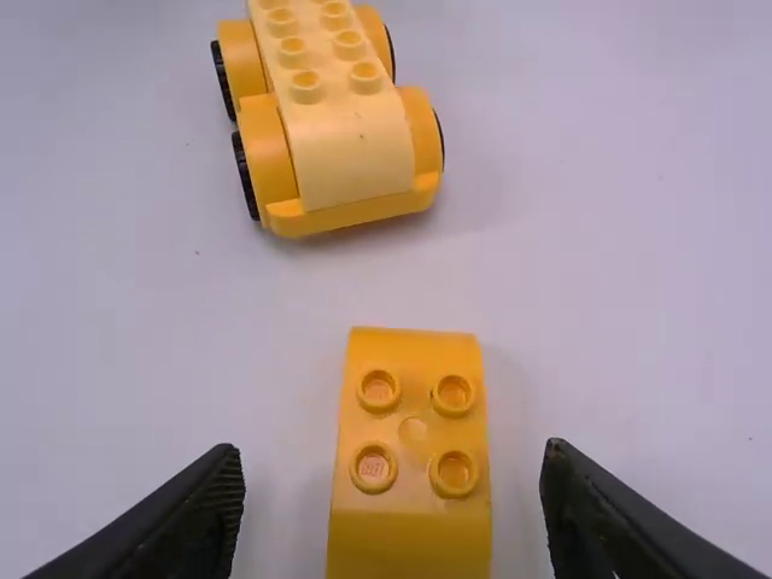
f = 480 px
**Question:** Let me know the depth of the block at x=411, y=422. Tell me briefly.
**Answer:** 9.7 cm from the camera.

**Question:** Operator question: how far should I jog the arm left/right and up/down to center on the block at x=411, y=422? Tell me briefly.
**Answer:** I'd say 0.4 cm right and 0.7 cm up.

